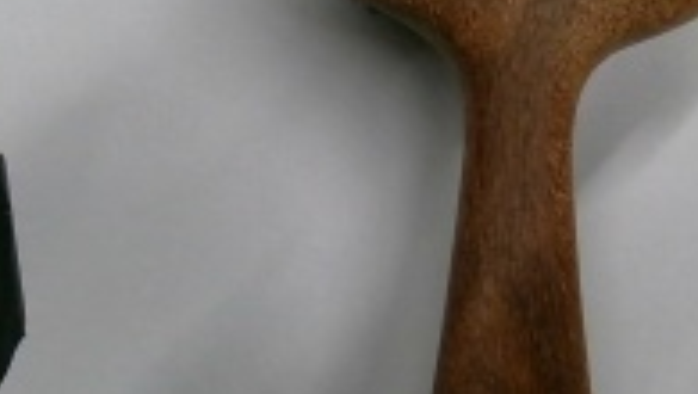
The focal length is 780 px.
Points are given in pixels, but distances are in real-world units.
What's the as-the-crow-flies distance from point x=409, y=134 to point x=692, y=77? 6.1 cm
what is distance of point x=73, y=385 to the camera 13.1 cm
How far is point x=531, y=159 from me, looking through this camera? 11.9 cm
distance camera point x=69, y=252 13.7 cm
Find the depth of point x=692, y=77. 16.0 cm
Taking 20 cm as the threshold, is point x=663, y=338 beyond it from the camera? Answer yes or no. no
